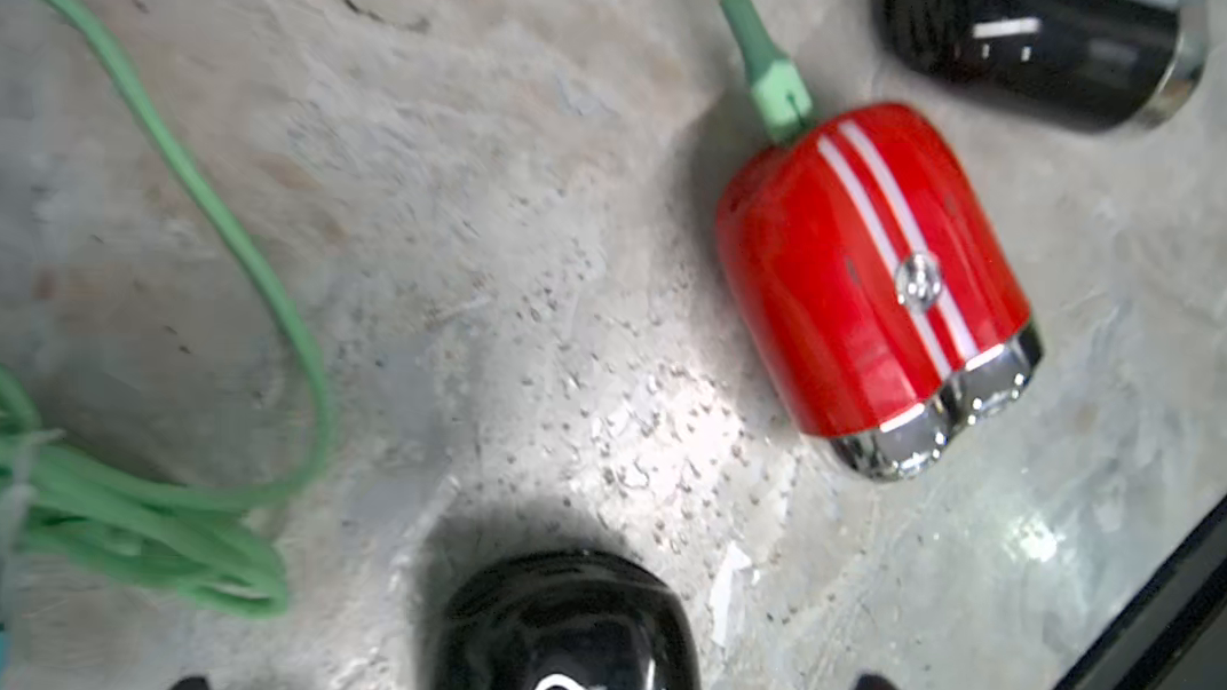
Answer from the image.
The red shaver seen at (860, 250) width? 5.3 cm
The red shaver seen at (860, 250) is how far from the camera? 15.4 cm
